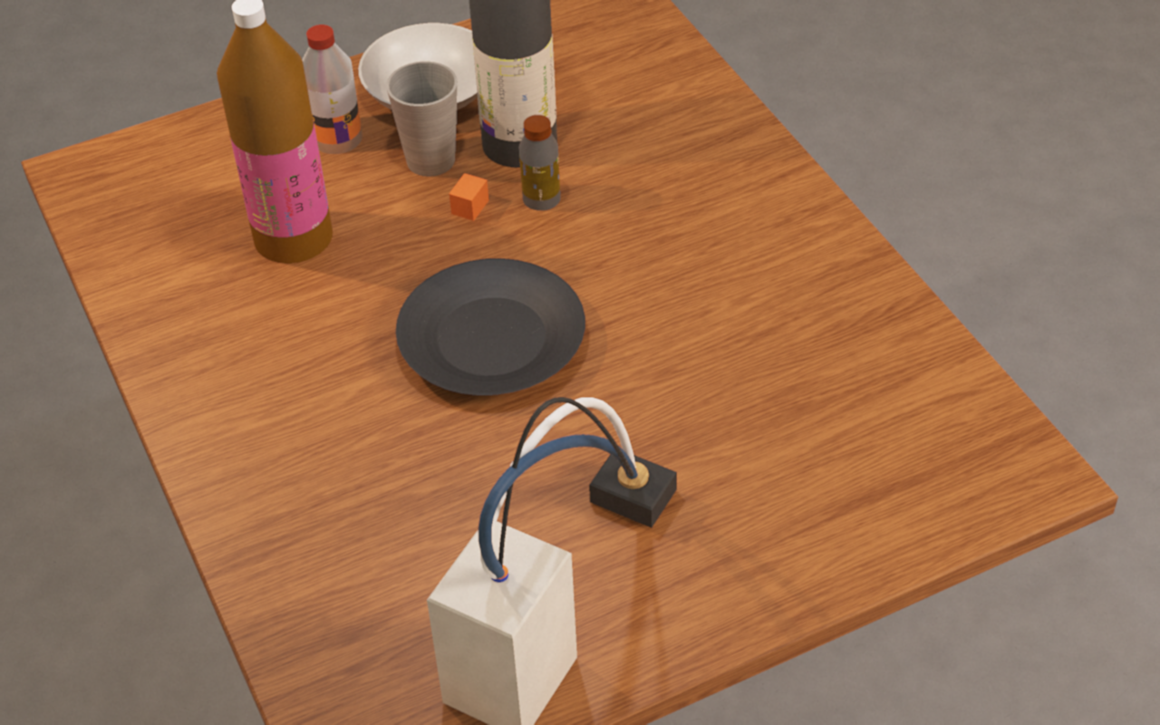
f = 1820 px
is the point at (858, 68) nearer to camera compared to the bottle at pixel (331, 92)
No
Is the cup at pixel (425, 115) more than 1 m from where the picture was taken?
Yes
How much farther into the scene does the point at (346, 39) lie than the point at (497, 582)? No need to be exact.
2.2 m
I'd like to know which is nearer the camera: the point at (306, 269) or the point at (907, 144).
The point at (306, 269)
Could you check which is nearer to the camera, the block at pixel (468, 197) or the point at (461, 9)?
The block at pixel (468, 197)
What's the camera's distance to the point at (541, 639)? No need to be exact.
1.5 m
